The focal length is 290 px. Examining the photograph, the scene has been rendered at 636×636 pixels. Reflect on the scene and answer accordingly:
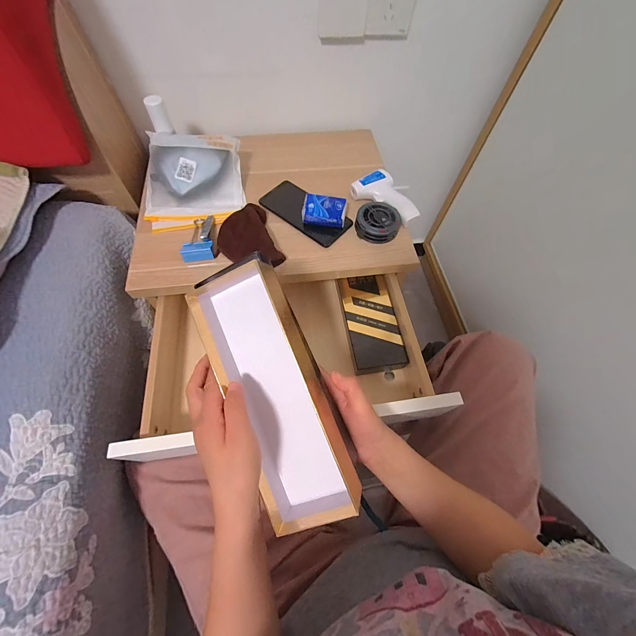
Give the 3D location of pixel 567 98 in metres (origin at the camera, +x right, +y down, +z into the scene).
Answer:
(0.428, -0.376, 0.504)

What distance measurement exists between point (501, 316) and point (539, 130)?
440 millimetres

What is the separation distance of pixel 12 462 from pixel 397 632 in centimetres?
44.8

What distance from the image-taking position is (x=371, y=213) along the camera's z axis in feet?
1.755

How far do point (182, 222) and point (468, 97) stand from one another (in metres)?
0.745

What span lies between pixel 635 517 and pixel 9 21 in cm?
125.1

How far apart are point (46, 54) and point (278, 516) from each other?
655 mm

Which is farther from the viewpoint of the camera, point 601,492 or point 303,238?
point 601,492

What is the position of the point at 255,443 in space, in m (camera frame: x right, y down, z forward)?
(-0.059, 0.117, 0.275)

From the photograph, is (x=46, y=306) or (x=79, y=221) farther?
(x=79, y=221)

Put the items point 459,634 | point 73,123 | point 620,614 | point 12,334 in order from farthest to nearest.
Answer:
point 73,123, point 12,334, point 459,634, point 620,614

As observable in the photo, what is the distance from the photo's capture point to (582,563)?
271mm

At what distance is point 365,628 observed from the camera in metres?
0.249

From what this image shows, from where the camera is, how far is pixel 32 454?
0.356m

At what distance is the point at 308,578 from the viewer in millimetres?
399

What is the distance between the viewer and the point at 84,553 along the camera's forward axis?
0.357 meters

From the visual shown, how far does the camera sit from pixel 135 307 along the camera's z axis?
536 millimetres

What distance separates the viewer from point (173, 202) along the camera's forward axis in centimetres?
54.9

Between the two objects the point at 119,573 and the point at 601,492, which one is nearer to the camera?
the point at 119,573

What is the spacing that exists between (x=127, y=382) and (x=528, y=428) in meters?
0.659

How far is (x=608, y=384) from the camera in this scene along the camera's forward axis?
23.24 inches

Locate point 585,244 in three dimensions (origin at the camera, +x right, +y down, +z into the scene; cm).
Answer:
(49.5, -13.6, 54.3)

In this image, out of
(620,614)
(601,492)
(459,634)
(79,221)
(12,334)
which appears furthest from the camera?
(601,492)
